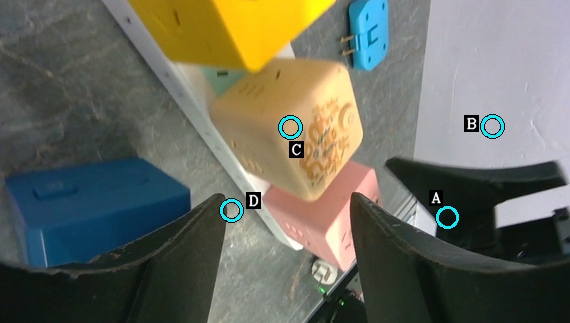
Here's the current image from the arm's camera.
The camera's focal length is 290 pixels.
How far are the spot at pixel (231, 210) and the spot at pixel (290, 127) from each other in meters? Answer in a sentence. The Euclidean distance from the spot at pixel (231, 210) to the spot at pixel (290, 127) measures 0.130 meters.
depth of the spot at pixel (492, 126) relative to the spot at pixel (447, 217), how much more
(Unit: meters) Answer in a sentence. The extra depth of the spot at pixel (492, 126) over the spot at pixel (447, 217) is 0.202 meters.
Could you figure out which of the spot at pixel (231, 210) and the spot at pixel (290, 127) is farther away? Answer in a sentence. Checking the spot at pixel (231, 210) against the spot at pixel (290, 127), the farther from the camera turns out to be the spot at pixel (231, 210).
